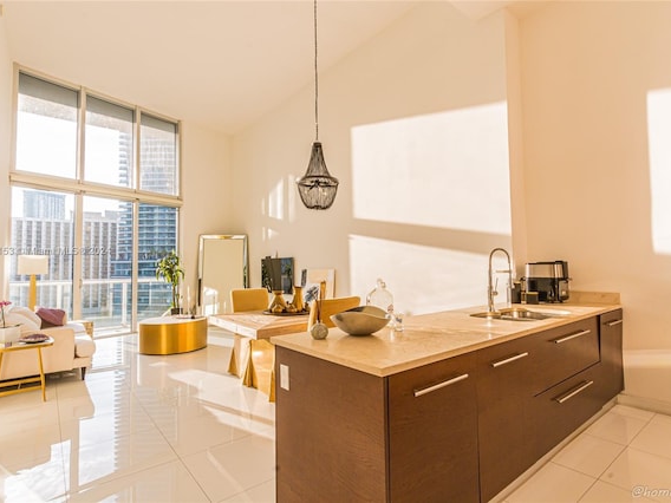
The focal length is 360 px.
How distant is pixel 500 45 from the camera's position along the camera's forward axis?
3413mm

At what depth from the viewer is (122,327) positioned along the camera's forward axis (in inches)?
254

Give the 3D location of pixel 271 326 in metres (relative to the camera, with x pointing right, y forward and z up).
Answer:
(-0.54, 3.06, -0.63)

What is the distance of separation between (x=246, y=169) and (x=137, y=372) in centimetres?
455

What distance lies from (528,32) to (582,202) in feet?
5.77

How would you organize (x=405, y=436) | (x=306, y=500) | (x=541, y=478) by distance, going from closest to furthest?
(x=405, y=436) < (x=306, y=500) < (x=541, y=478)

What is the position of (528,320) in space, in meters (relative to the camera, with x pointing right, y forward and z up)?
(1.18, 2.19, -0.42)

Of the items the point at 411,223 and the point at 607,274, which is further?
the point at 411,223

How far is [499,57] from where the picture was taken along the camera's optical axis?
343cm

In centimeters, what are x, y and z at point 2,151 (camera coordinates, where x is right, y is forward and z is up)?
(-409, 447, 123)

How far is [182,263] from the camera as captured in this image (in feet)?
23.4

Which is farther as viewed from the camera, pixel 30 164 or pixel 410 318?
pixel 30 164

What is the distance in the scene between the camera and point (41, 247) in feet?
18.0

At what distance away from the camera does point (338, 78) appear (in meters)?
5.35

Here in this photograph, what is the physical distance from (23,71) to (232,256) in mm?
4209

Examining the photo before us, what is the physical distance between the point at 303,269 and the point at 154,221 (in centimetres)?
322

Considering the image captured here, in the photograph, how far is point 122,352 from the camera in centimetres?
520

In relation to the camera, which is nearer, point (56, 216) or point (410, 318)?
point (410, 318)

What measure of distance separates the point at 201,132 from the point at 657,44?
721cm

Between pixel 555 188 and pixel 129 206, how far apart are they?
6609mm

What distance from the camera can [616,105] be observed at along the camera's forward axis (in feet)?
9.76

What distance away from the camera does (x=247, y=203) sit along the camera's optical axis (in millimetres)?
7438

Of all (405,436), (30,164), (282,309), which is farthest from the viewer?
(30,164)
